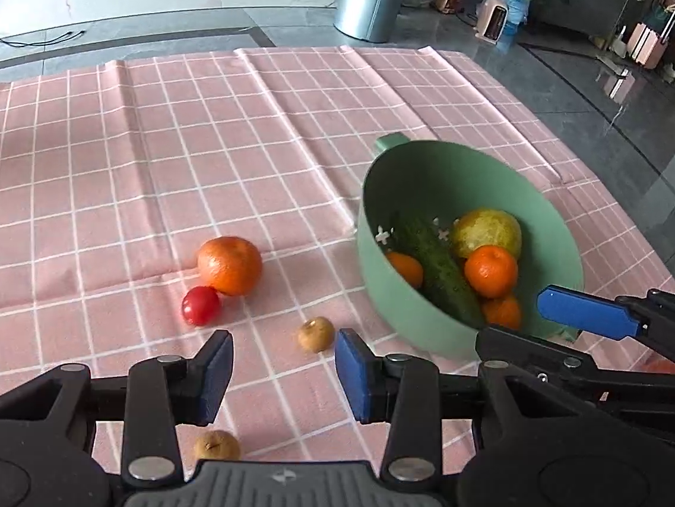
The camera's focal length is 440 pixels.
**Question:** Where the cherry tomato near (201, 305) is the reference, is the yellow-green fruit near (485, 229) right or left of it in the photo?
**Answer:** right

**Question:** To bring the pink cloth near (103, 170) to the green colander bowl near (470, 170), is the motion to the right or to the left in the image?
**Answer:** right

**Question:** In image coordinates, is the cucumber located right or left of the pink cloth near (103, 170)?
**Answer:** right

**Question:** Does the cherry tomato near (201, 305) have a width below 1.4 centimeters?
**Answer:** nope

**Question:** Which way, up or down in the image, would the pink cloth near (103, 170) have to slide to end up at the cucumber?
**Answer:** down

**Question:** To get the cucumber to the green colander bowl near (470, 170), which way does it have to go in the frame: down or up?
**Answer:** up

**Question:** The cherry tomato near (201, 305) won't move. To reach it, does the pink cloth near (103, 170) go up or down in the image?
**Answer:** down

